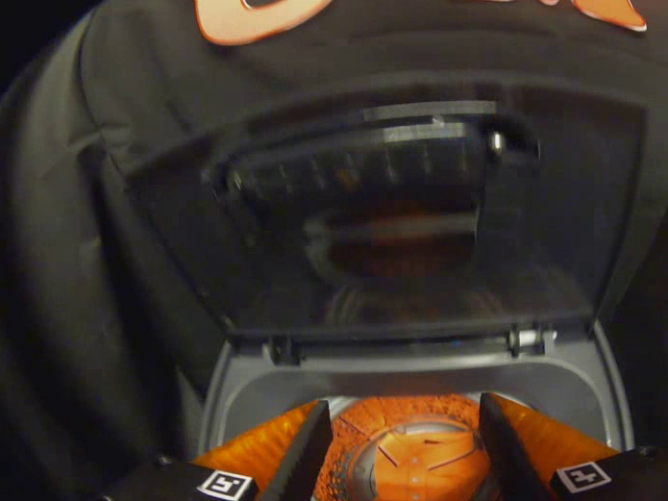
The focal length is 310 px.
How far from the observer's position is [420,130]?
176 mm

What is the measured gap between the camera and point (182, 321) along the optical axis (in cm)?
70.3

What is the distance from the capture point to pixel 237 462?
8.6 cm

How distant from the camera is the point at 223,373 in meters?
0.291

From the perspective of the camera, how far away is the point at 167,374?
0.626 meters

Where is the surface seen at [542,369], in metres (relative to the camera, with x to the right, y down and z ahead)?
(0.180, 0.122, 0.209)

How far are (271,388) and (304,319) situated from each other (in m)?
0.091

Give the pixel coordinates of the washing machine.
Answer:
(413, 374)

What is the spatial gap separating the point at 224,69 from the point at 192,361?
29.00 inches

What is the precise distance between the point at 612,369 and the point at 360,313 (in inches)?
9.80

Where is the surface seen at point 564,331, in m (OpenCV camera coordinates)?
(0.221, 0.089, 0.230)

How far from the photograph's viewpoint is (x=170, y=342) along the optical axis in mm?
664

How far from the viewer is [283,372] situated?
28.2 cm

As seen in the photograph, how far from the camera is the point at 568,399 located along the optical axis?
18.9 centimetres
